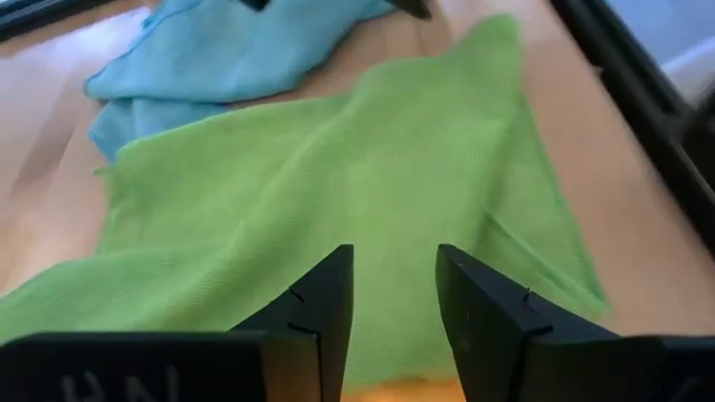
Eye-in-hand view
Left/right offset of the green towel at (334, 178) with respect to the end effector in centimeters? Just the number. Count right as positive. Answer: -2.6
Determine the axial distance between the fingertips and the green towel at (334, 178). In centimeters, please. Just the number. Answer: 11.7
